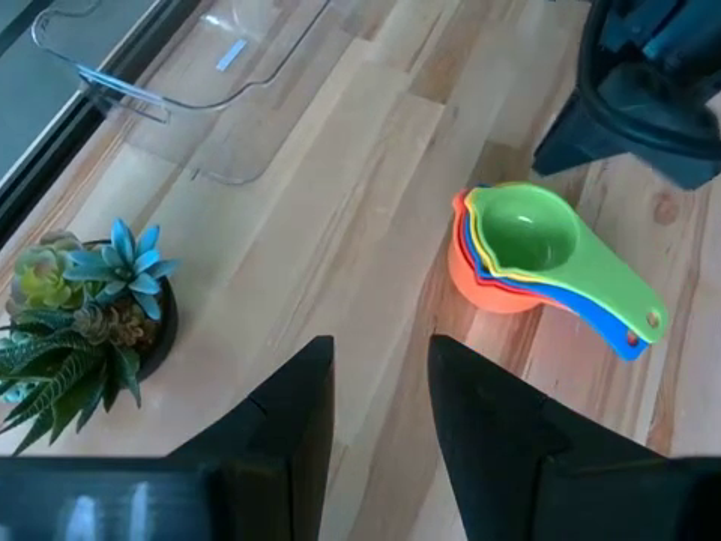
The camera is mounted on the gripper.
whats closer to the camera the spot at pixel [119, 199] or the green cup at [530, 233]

The green cup at [530, 233]

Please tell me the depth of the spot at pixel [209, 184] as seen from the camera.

405 millimeters

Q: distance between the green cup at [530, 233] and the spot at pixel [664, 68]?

137 millimeters

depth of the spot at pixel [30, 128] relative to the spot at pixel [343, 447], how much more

1195 millimeters

